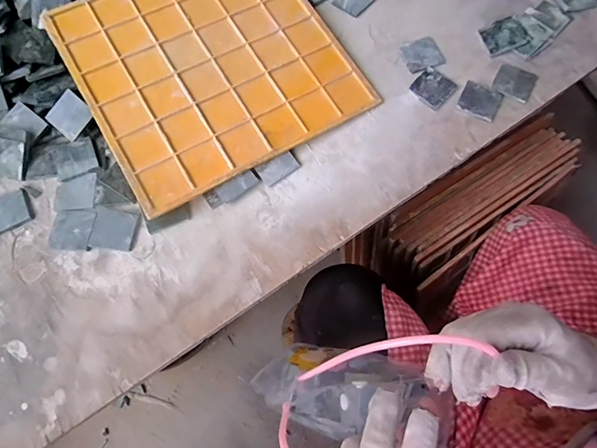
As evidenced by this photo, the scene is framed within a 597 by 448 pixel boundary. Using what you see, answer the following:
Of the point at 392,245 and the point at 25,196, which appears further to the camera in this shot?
the point at 392,245

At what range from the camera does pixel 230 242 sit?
1.549 feet

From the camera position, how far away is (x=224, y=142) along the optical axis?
0.49m

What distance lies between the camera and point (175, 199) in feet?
1.52

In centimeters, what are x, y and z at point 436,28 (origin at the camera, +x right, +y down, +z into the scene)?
(19.4, -27.3, 56.6)

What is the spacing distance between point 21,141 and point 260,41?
32.9 centimetres

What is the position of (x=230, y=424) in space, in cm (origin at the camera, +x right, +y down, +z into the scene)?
(-14.6, 42.7, 85.9)

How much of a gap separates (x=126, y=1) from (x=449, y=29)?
1.439ft

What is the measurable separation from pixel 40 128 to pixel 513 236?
2.084 feet

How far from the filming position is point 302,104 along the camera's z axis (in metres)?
0.51

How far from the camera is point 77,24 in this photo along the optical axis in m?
0.52

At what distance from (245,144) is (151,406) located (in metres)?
0.67

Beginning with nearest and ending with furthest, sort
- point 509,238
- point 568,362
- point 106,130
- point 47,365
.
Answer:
1. point 568,362
2. point 47,365
3. point 106,130
4. point 509,238

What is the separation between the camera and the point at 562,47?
56.9 centimetres

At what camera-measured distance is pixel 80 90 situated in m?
0.50

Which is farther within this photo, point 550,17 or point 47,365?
point 550,17

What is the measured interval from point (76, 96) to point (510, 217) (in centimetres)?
60.9

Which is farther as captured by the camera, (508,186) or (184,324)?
(508,186)

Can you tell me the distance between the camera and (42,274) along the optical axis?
0.47 m

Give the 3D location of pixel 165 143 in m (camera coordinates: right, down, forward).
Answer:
(-0.159, -0.097, 0.482)

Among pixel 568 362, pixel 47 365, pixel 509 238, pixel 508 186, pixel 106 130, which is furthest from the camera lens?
pixel 508 186

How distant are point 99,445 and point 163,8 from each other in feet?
2.77

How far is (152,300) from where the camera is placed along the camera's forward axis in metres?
0.46
